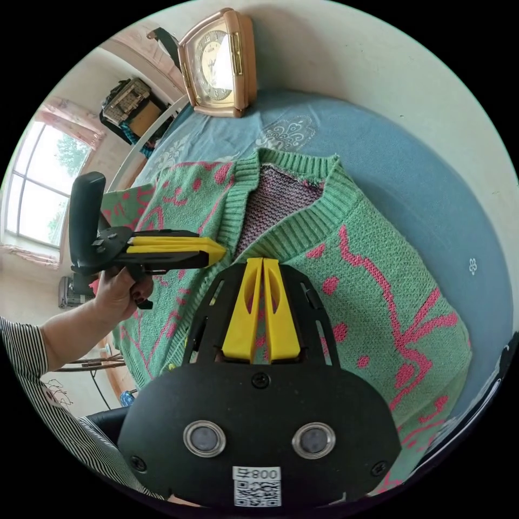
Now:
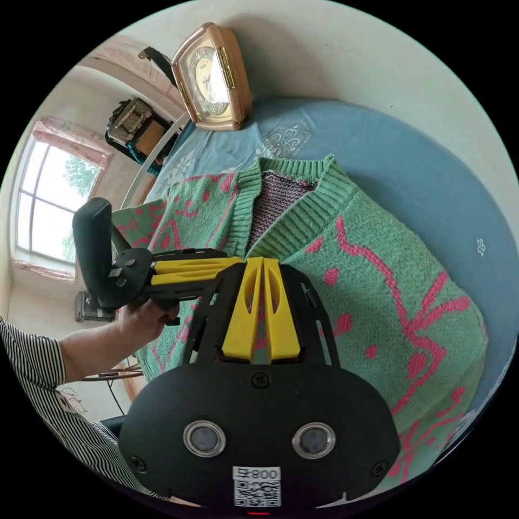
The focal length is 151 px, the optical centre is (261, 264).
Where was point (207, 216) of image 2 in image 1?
[196, 206]
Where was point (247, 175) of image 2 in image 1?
[244, 169]
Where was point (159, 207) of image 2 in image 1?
[147, 193]
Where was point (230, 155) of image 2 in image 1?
[228, 143]
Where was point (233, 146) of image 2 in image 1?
[231, 133]
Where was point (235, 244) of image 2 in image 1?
[226, 239]
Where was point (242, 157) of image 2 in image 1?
[240, 146]
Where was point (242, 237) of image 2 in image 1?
[233, 232]
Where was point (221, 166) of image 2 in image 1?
[217, 154]
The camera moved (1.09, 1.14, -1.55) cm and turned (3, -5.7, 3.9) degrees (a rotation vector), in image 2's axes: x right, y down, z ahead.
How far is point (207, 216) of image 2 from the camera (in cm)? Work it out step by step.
Same point in image 1: (196, 206)
Lens distortion: too large to triangulate
Estimated depth ≈ 33.0 cm
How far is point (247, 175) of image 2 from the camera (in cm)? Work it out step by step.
Same point in image 1: (244, 169)
Lens distortion: too large to triangulate
Estimated depth ≈ 29.0 cm
